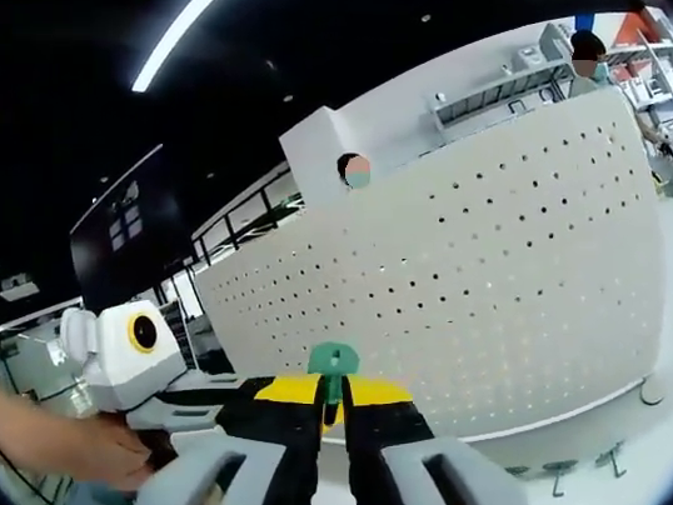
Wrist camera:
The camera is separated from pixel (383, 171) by 2.72 m.
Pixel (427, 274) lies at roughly 0.26 m from the camera.
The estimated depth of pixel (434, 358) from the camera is 0.27 m.
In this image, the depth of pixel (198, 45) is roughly 1.32 m.
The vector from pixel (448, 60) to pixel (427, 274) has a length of 2.94 m.
